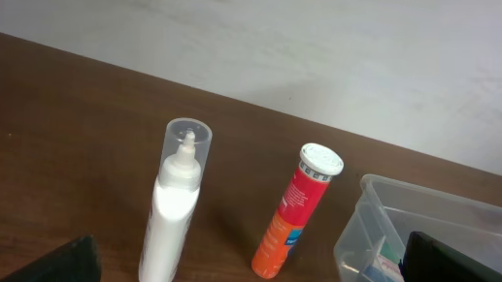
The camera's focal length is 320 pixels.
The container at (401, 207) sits 0.281 m from the gripper's fingertips.
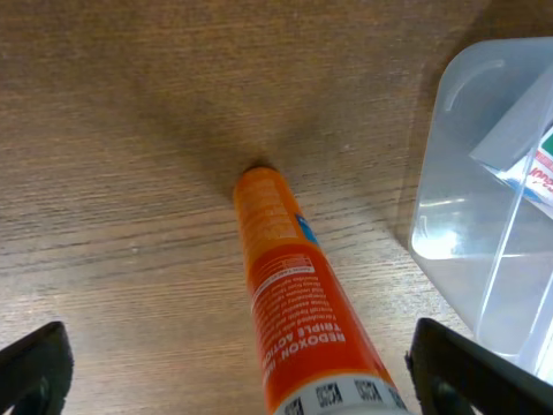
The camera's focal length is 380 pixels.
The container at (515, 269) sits 0.204 m from the gripper's fingertips.
